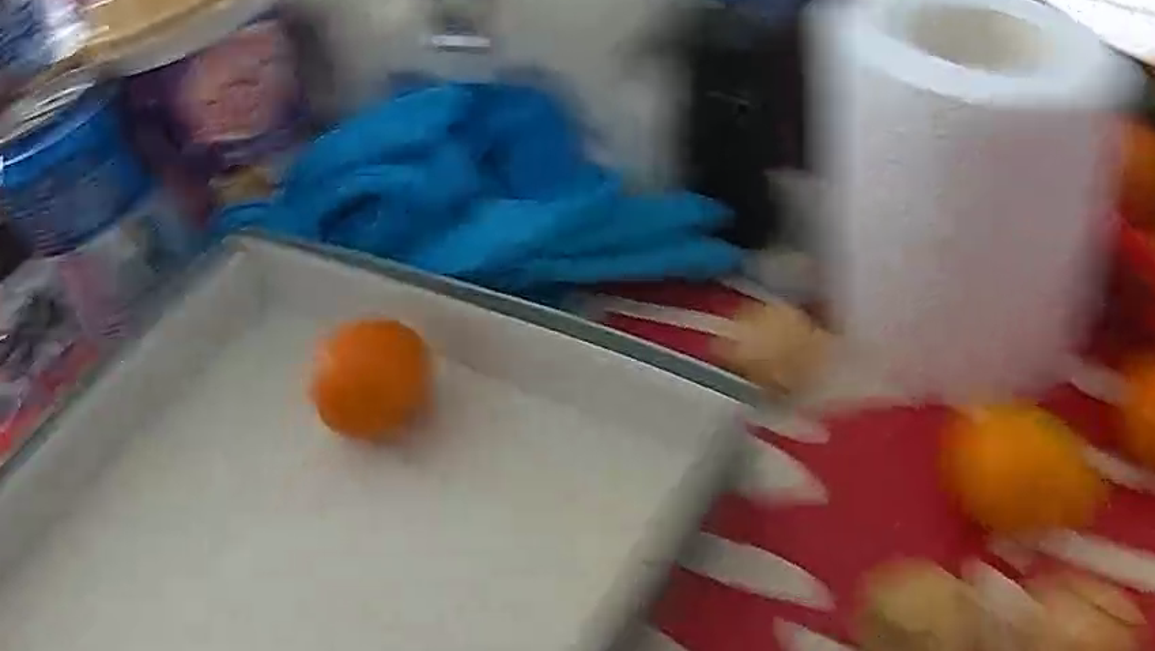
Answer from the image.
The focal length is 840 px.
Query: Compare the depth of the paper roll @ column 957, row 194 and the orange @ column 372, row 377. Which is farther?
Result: The more distant is the orange.
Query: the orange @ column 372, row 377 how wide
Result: roughly 3.6 centimetres
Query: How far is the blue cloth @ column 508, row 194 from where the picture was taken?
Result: Estimated at 27.7 centimetres.
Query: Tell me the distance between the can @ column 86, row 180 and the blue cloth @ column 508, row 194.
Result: approx 15.1 centimetres
